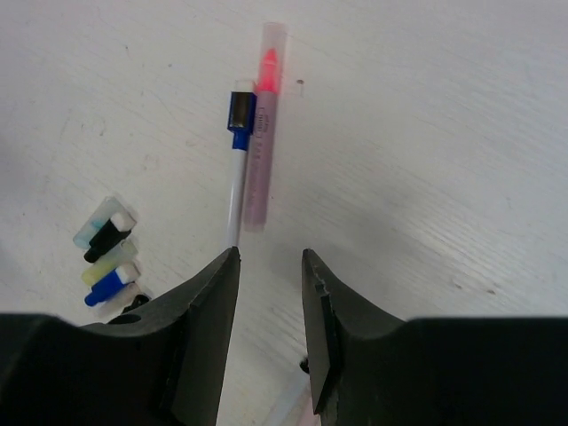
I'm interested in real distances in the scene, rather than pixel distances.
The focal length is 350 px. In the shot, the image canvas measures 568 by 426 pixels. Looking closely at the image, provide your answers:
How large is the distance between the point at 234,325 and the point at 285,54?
0.164m

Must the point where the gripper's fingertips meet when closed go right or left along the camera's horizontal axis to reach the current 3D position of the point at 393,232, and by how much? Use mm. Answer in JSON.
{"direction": "right", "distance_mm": 65}

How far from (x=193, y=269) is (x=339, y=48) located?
157mm

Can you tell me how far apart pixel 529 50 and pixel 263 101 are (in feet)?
0.451

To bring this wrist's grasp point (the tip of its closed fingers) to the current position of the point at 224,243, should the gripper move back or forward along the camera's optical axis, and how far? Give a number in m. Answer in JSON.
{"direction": "forward", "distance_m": 0.064}

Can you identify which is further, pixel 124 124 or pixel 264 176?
pixel 124 124

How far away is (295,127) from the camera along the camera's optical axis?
20.2cm

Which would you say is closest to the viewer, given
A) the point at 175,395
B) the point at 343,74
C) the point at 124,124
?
the point at 175,395

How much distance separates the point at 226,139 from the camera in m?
0.213

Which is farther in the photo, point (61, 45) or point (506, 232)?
point (61, 45)

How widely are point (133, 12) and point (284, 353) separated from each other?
24.2 cm

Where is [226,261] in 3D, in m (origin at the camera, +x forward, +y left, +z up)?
(0.126, 0.021, -0.016)

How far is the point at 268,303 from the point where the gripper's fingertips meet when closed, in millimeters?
66

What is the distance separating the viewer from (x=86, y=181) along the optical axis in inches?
9.47

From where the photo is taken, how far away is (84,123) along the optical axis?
0.241 meters

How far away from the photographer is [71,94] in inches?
9.62

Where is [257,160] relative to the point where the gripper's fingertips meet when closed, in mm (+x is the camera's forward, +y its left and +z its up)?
(48, 9, 49)

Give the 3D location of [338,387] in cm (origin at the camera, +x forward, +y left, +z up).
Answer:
(6.0, -0.9, -3.0)

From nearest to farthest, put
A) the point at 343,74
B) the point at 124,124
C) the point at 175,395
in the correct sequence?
the point at 175,395
the point at 343,74
the point at 124,124

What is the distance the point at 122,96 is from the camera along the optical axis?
23.3 centimetres

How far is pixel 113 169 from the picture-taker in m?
0.235

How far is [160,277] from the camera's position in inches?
8.85

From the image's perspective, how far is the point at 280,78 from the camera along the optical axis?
20.3 centimetres

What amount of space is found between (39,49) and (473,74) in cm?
29.1

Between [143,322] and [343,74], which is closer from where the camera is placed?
[143,322]

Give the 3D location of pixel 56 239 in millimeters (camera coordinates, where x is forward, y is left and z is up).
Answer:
(247, 164, -15)
